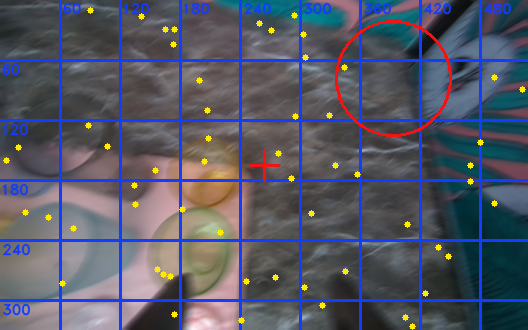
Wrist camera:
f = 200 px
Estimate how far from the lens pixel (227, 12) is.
It's about 49.1cm away.
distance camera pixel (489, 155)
About 37.5cm.
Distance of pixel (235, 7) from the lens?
Its depth is about 51.1cm.
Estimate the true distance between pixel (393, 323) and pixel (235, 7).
Roughly 68.0cm.
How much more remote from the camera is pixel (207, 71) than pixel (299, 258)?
Something like 11.0cm.
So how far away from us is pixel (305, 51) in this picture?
Roughly 47.7cm from the viewpoint.
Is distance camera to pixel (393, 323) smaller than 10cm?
no
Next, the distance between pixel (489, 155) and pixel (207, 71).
Approximately 55.5cm.
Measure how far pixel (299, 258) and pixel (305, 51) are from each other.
roughly 42.1cm
